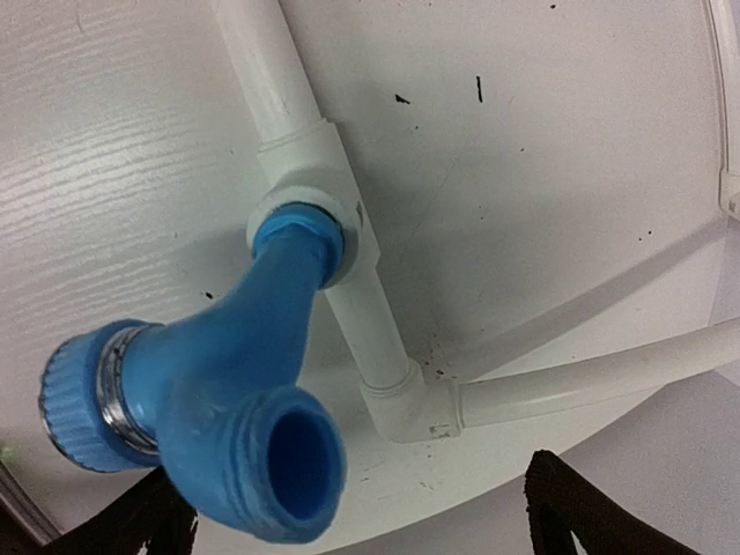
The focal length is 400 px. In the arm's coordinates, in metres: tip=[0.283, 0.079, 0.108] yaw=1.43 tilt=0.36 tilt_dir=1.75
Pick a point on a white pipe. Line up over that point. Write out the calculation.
White pipe: pixel (586, 382)
Going straight down, the gripper lands at: (289, 309)
Error right in the picture ~ 0.139 m
Error up in the picture ~ -0.036 m
Picture right, in the arm's axes = (cos(yaw), sin(yaw)) = (cos(1.43), sin(1.43)) = (0.140, 0.990)
Picture up, in the arm's axes = (-sin(yaw), cos(yaw)) = (-0.990, 0.140)
Move = error right * picture right + error up * picture up = 0.139 * (0.140, 0.990) + (-0.036) * (-0.990, 0.140) = (0.055, 0.133) m
Target = tip + move = (0.283, 0.079) + (0.055, 0.133) = (0.338, 0.212) m
Length of the move = sqrt(0.055**2 + 0.133**2) = 0.144 m
Already lined up (within 0.02 m)? 0.144 >= 0.02, so no
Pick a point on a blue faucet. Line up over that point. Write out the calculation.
Blue faucet: pixel (193, 396)
Going straight down, the gripper lands at: (289, 309)
Error right in the picture ~ -0.035 m
Error up in the picture ~ 0.041 m, after correcting for the viewing angle (in raw pixels, the point is below the landing spot)
Picture right, in the arm's axes = (cos(yaw), sin(yaw)) = (cos(1.43), sin(1.43)) = (0.140, 0.990)
Picture up, in the arm's axes = (-sin(yaw), cos(yaw)) = (-0.990, 0.140)
Move = error right * picture right + error up * picture up = -0.035 * (0.140, 0.990) + 0.041 * (-0.990, 0.140) = (-0.045, -0.029) m
Target = tip + move = (0.283, 0.079) + (-0.045, -0.029) = (0.238, 0.050) m
Length of the move = sqrt((-0.045)**2 + (-0.029)**2) = 0.054 m
Already lined up (within 0.02 m)? 0.054 >= 0.02, so no
